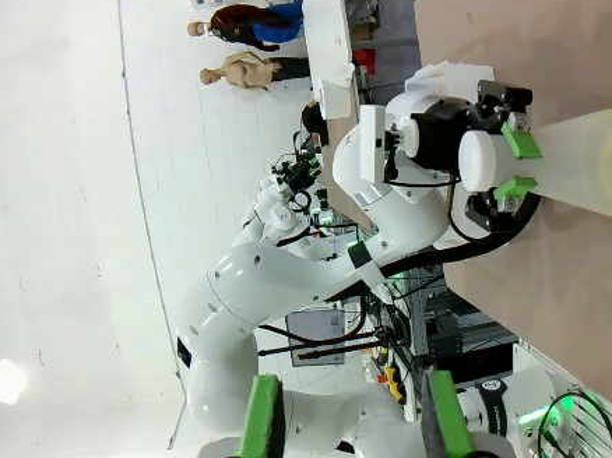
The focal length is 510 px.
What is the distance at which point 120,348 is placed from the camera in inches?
190.31

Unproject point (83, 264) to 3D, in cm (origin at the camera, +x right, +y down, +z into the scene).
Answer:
(-220.7, 32.2, 467.6)

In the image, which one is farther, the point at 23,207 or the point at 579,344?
the point at 23,207

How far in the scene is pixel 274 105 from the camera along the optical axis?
15.691 ft

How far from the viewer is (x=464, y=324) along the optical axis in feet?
7.19

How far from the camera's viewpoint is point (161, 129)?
4607mm

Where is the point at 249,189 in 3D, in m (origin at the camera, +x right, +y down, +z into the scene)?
(-0.544, -0.385, 4.839)

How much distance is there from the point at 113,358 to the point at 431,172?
4975 millimetres

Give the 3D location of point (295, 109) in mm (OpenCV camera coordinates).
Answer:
(-108, -1163, 4841)

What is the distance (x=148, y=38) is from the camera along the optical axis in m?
4.46

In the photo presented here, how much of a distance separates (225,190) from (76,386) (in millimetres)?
2621

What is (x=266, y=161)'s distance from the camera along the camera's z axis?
4837 mm

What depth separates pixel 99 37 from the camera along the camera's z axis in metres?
4.40

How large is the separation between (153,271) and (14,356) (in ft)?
6.20

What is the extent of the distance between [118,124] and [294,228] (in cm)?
316.0

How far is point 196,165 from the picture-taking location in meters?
4.71

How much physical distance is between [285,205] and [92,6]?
3714 millimetres

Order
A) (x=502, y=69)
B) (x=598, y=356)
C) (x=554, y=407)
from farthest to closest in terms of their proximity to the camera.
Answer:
1. (x=554, y=407)
2. (x=502, y=69)
3. (x=598, y=356)

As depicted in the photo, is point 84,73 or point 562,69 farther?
point 84,73

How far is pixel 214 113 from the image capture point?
467.7 centimetres

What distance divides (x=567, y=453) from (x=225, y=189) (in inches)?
168.40

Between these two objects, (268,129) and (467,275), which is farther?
(268,129)

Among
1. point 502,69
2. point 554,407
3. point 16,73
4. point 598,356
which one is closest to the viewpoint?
point 598,356
